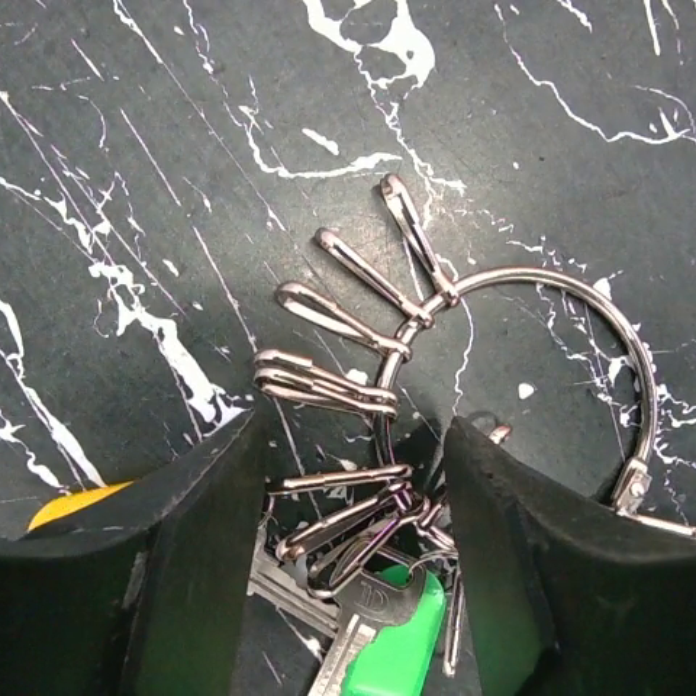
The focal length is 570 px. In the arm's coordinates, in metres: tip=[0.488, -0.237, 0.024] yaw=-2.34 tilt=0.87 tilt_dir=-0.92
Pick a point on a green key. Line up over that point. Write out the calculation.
Green key: at (398, 656)
Going straight down, the gripper lands at: (350, 421)
Gap right in the image ≈ 0.012 m
Gap up in the image ≈ -0.065 m
Image right, in the arm's axes = (cos(yaw), sin(yaw)) = (cos(-2.34), sin(-2.34)) = (-0.696, -0.718)
Image up, in the arm's axes = (-sin(yaw), cos(yaw)) = (0.718, -0.696)
Move = gap right × image right + gap up × image up = 0.012 × (-0.696, -0.718) + (-0.065) × (0.718, -0.696) = (-0.055, 0.037) m
New position = tip + move = (0.488, -0.237) + (-0.055, 0.037) = (0.433, -0.200) m
Length of the move = √((-0.055)² + 0.037²) = 0.066 m
Lined up before moving (within 0.02 m)? 0.066 ≥ 0.02, so no
